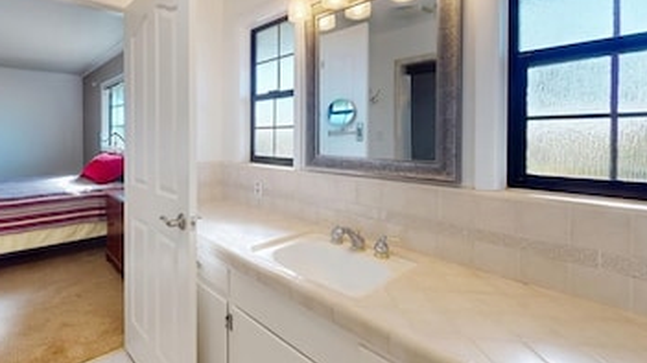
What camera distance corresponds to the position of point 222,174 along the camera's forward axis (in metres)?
2.37

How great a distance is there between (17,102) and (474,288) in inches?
276

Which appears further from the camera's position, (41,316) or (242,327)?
(41,316)

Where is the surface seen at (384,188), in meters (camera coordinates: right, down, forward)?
(0.21, 0.01, 1.61)

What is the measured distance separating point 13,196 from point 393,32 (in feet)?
11.0

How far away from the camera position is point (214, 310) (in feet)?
4.74

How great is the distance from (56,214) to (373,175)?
2.89m

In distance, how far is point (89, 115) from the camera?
537 centimetres

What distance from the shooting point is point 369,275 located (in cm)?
150

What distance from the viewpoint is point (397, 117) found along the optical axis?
160 cm

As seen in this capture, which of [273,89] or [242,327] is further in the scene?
[273,89]

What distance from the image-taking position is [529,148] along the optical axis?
54.7 inches

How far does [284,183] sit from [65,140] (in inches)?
227

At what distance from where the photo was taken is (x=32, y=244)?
265 centimetres

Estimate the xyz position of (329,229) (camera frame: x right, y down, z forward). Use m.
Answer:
(-0.02, 0.21, 1.80)

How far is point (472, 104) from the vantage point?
4.55 feet

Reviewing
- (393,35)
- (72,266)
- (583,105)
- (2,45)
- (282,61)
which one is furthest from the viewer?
(2,45)

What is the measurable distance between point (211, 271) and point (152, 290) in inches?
15.0

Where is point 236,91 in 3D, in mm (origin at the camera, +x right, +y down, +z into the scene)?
(-629, -628, 2277)

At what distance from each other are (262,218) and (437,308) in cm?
105

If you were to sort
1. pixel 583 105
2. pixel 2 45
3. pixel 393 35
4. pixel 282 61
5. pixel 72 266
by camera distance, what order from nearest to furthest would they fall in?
pixel 583 105
pixel 393 35
pixel 282 61
pixel 72 266
pixel 2 45

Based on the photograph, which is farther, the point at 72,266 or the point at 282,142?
the point at 72,266

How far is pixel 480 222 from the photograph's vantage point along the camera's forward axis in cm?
139
